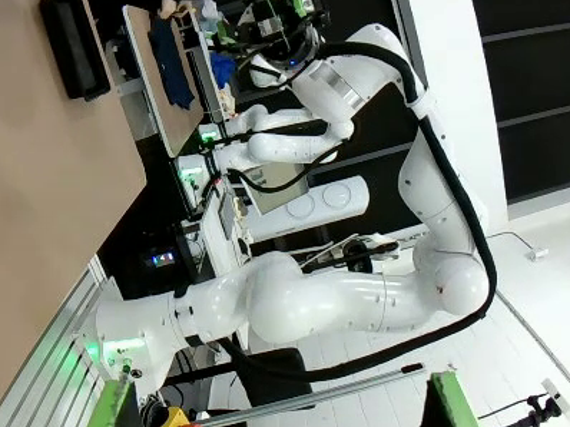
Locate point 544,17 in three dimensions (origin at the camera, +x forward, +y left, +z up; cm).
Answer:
(461.5, -265.7, 203.9)

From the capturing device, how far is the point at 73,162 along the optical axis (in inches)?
27.00

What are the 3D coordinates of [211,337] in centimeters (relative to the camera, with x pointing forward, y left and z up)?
(92.3, 13.5, -22.6)

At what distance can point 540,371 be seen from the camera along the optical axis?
3106 millimetres

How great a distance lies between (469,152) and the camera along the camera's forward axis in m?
4.798

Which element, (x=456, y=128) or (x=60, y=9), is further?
(x=456, y=128)

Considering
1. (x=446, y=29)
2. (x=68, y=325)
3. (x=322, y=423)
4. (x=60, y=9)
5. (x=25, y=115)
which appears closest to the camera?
(x=25, y=115)

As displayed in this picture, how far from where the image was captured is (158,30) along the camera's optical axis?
2.143 metres

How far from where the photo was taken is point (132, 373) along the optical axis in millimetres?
894

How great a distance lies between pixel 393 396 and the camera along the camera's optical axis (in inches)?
136.61

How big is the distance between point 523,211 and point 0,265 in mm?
5481

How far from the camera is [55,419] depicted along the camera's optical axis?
0.672m

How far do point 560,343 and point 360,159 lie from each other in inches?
104.18

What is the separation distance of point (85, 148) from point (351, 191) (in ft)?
11.836

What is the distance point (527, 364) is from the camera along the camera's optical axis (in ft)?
10.535

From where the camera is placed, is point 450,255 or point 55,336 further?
point 450,255

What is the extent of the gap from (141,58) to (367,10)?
11.259 feet

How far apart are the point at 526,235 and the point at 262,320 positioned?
15.148 feet

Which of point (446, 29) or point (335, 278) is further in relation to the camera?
point (446, 29)

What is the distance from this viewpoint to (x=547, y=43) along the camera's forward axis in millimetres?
4704

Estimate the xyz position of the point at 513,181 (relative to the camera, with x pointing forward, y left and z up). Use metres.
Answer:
(5.148, -2.425, 0.363)

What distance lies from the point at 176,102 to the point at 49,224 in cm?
170.8

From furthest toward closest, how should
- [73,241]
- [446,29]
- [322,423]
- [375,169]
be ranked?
1. [375,169]
2. [446,29]
3. [322,423]
4. [73,241]
